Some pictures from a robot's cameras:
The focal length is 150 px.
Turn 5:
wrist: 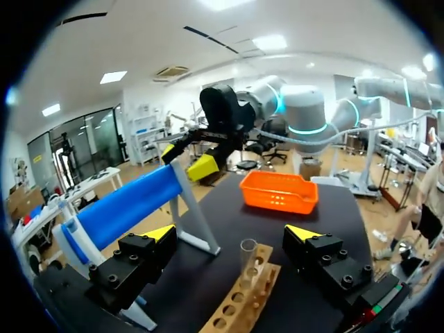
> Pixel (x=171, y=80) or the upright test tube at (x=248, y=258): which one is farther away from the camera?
Pixel (x=171, y=80)
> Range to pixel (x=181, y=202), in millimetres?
2015mm
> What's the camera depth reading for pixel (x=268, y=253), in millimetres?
269mm
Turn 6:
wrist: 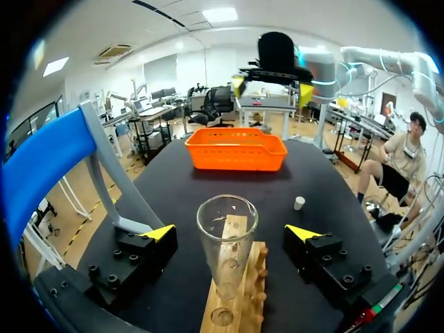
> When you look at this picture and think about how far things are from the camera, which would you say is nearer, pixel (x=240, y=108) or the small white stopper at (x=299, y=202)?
The small white stopper at (x=299, y=202)
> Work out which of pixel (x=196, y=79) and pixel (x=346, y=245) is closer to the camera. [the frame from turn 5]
Pixel (x=346, y=245)
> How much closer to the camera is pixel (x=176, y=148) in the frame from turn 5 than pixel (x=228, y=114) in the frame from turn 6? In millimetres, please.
3480mm
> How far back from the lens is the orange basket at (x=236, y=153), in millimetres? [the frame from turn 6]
400mm
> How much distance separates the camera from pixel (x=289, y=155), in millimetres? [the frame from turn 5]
3381mm
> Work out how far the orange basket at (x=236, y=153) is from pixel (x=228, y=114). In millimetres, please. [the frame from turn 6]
3679mm
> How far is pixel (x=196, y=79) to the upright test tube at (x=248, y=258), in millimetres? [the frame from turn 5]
5507mm
